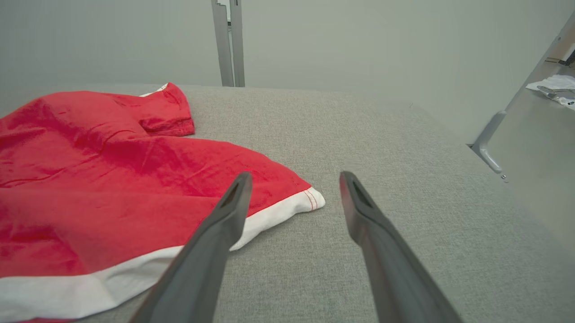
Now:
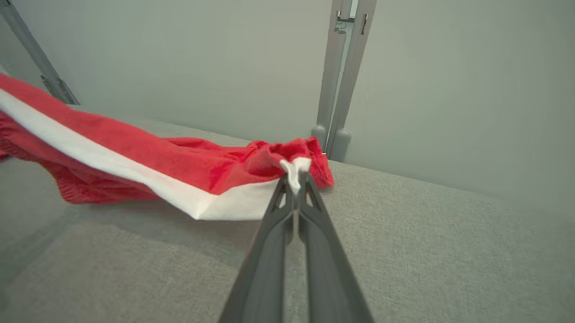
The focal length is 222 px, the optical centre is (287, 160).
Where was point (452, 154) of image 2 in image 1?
[323, 89]
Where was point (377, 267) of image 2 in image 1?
[258, 109]
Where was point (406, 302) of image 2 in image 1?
[275, 117]
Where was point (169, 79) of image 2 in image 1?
[75, 65]
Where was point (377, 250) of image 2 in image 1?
[258, 104]
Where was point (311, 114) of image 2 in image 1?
[216, 76]
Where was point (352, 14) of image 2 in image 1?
out of view
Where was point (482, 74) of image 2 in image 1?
[321, 25]
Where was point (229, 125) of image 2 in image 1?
hidden
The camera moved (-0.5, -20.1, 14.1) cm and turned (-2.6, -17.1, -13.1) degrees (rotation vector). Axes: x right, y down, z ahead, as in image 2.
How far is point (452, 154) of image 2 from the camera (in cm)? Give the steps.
Match in image 1: (323, 89)
Lens distortion: small
Corrected for the turn = (323, 89) rotated by (2.6, 17.1, 13.1) degrees = (417, 89)
Disparity in y = 89 − 154 = -65 px
Pixels from centre = 89 − 160 = -71 px
Depth = (focal length × move down − pixels from centre × move ahead) ÷ disparity = (222 × (-20.1) − (-71) × 14.1) ÷ (-65) = (-4462.2 − (-1001.1)) ÷ (-65) = -3461.1 ÷ (-65) = 53.2 cm
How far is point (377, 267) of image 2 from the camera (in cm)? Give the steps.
Match in image 1: (258, 109)
Lens distortion: small
Corrected for the turn = (258, 109) rotated by (2.6, 17.1, 13.1) degrees = (338, 100)
Disparity in y = 100 − 267 = -167 px
Pixels from centre = 100 − 160 = -60 px
Depth = (focal length × move down − pixels from centre × move ahead) ÷ disparity = (222 × (-20.1) − (-60) × 14.1) ÷ (-167) = (-4462.2 − (-846)) ÷ (-167) = -3616.2 ÷ (-167) = 21.7 cm
